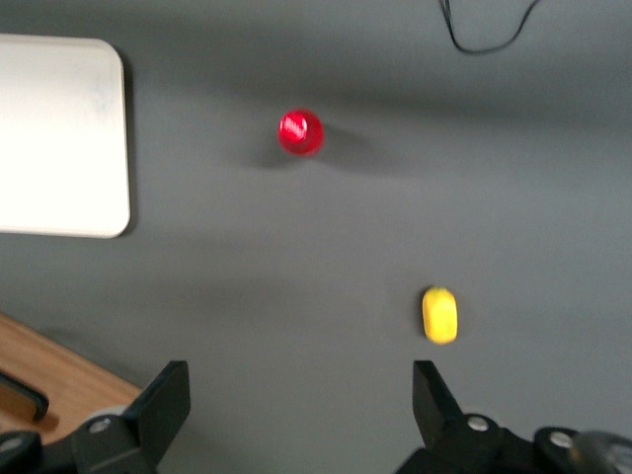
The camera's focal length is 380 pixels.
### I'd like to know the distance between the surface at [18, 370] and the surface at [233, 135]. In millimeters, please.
444

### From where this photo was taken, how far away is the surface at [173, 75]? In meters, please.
0.52

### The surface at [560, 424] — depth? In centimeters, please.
62

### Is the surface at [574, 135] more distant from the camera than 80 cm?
no

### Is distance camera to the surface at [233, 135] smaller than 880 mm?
yes

